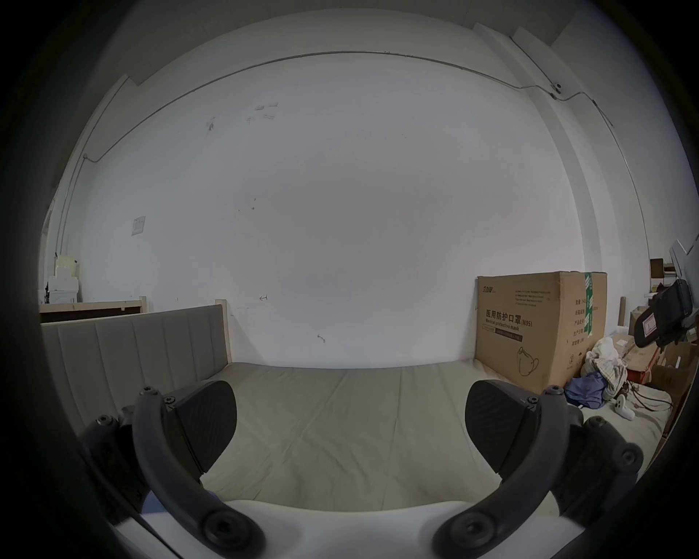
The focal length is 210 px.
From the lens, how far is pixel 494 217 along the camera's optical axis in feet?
3.62

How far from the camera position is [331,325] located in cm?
111.1

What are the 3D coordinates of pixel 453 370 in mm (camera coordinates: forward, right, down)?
(934, 545, 477)

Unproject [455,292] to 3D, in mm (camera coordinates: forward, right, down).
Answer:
(1105, 617, 73)

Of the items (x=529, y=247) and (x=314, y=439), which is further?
(x=529, y=247)

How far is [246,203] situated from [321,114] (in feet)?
2.71

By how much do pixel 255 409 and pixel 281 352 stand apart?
1.648ft

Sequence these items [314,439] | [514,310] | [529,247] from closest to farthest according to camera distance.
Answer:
[314,439] → [514,310] → [529,247]

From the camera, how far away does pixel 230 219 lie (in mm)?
1138

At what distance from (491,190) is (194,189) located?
211.2 cm

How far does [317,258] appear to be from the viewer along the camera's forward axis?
3.685 feet

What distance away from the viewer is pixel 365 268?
3.666 feet

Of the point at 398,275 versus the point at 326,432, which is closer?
the point at 326,432

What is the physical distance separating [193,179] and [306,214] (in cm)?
102.4

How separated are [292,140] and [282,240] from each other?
2.338ft

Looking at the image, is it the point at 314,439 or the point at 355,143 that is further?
the point at 355,143

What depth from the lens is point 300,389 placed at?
0.81 metres

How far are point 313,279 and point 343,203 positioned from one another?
1.517 feet

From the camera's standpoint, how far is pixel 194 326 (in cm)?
79.2

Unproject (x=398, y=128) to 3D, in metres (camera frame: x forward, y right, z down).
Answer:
(1.131, 0.327, -1.032)

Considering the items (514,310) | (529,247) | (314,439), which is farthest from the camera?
(529,247)

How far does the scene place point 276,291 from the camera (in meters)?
1.12

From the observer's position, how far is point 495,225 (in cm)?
110.3
